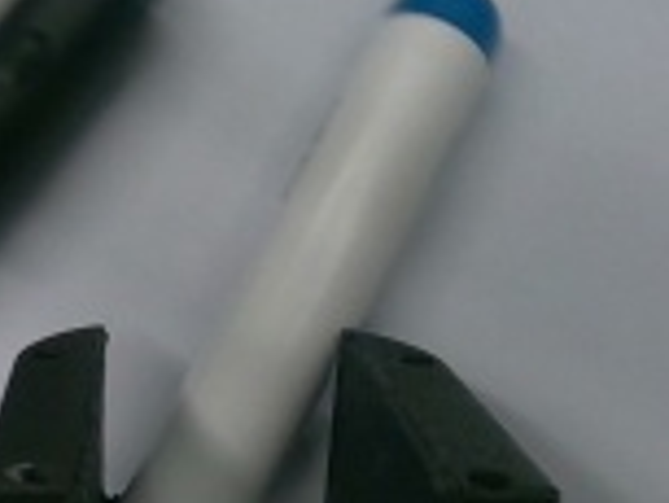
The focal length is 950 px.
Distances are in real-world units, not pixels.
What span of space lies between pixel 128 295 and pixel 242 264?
15 mm

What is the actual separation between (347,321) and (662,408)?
1.57 inches

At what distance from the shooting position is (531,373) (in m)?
0.123

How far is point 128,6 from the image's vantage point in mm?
121

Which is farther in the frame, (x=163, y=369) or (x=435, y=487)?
(x=163, y=369)

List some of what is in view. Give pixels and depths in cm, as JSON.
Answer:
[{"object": "blue marker", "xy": [317, 251], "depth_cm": 11.6}]

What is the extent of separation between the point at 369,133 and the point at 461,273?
2.1 centimetres

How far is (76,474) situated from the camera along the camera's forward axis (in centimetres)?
6.9

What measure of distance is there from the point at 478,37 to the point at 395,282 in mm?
33

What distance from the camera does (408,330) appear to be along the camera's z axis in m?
0.123

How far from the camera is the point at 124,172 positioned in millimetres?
125

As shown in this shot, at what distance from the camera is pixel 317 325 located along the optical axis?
10.8 cm

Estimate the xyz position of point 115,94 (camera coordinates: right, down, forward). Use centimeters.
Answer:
(-3.0, -2.2, 12.9)

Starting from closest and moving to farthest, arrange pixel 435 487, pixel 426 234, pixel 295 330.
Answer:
pixel 435 487 < pixel 295 330 < pixel 426 234

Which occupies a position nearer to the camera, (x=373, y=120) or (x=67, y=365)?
(x=67, y=365)

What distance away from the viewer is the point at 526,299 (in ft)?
0.413

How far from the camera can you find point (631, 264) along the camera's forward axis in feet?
0.423

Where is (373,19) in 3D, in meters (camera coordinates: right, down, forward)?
(0.004, -0.031, 0.137)
